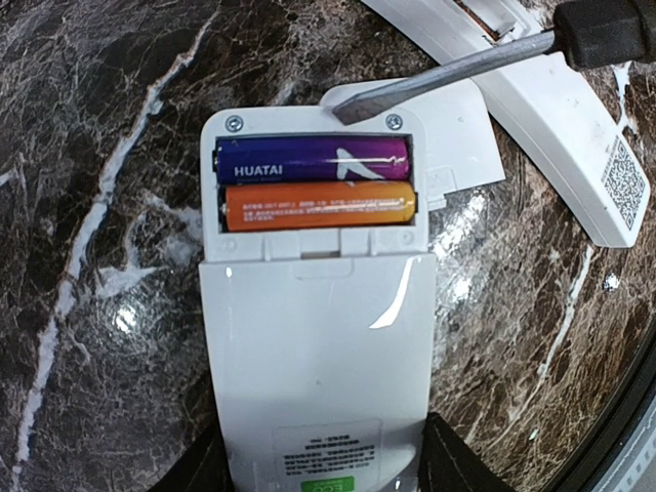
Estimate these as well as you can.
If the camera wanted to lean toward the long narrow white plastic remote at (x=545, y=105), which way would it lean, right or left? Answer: right
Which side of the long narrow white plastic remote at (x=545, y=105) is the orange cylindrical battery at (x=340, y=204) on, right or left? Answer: left
